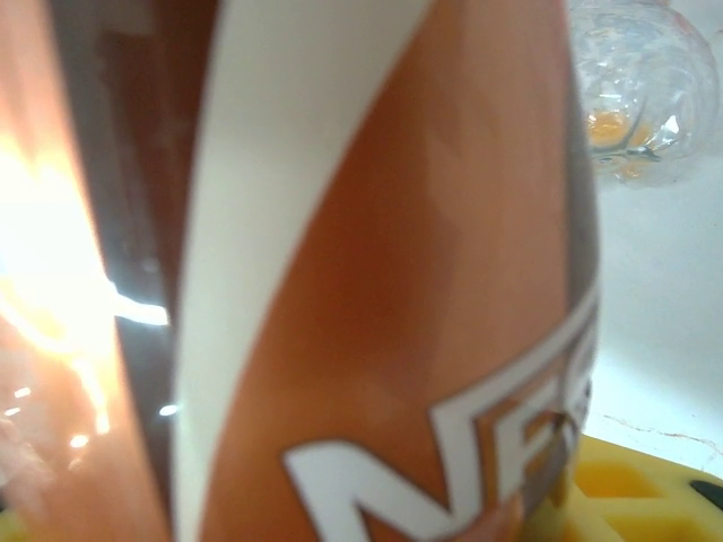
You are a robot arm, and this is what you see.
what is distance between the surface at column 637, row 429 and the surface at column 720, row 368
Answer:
Straight line: 0.038 metres.
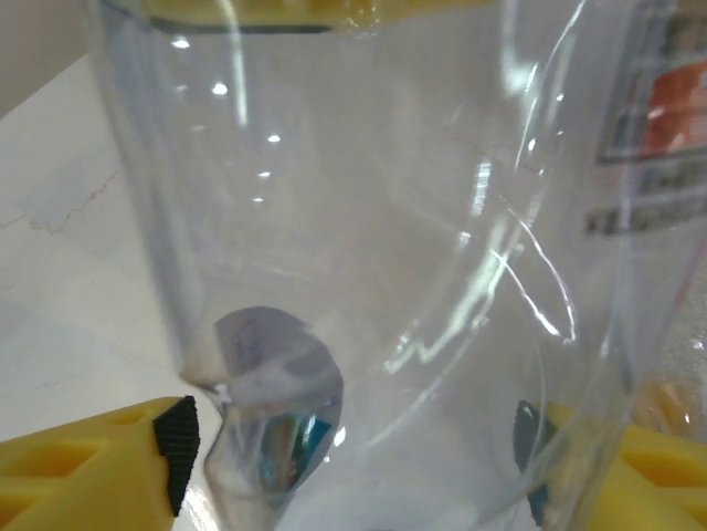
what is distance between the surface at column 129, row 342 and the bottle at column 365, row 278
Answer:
Straight line: 0.164 metres.
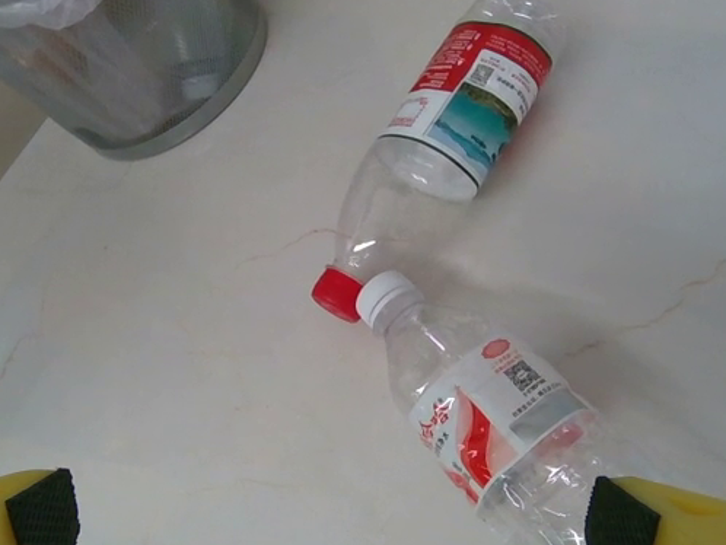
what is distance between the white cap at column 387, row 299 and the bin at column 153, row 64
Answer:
Straight line: 0.273 metres.
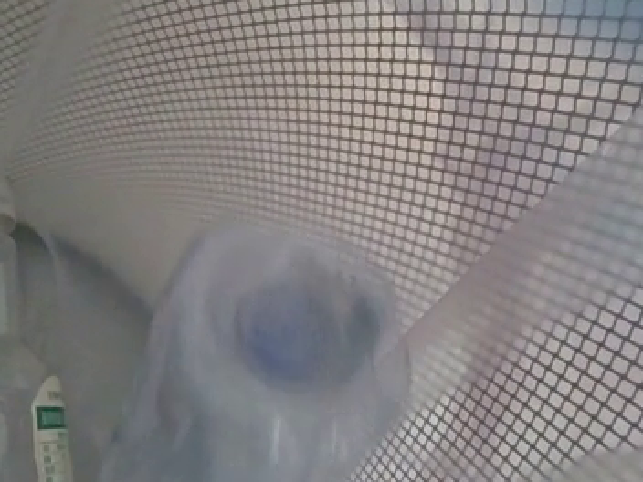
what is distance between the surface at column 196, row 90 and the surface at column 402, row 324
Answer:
Straight line: 0.078 metres.
